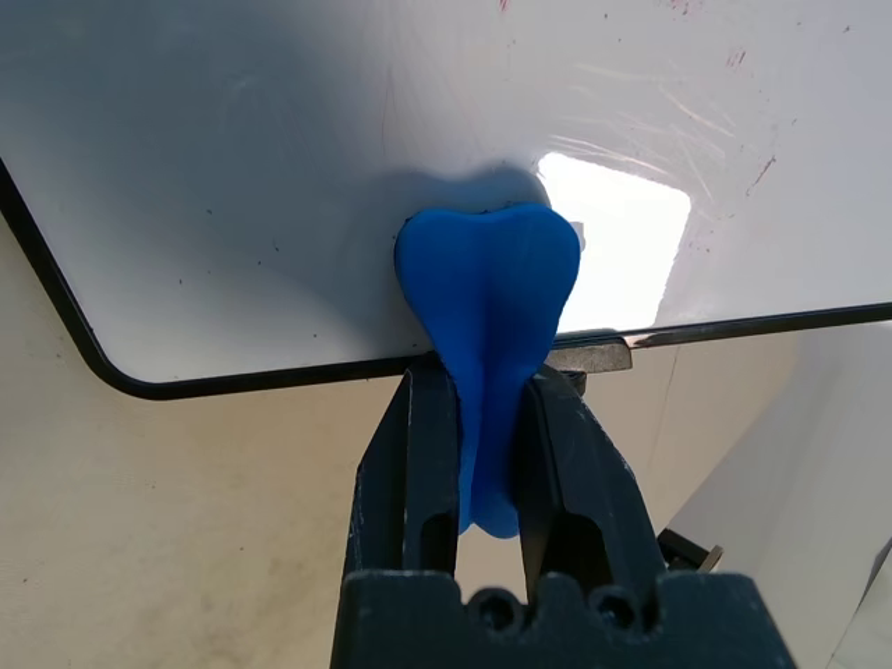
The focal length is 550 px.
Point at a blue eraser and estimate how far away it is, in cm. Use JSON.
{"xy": [488, 279], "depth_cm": 10.4}
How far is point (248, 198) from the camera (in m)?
0.104
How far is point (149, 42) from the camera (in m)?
0.088
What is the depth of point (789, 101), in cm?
10.6
